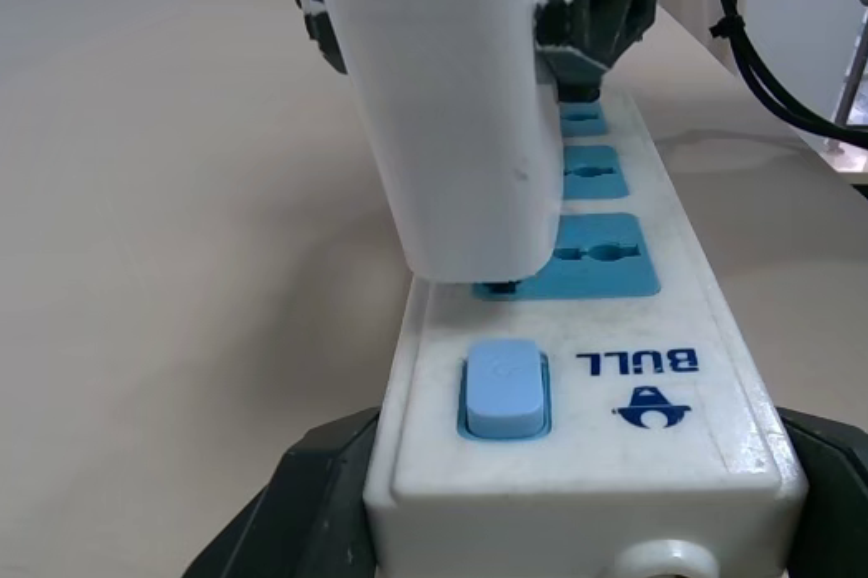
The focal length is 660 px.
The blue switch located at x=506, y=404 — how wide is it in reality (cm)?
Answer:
My estimate is 1.1 cm.
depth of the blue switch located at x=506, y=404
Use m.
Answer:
The blue switch located at x=506, y=404 sits about 0.090 m away.
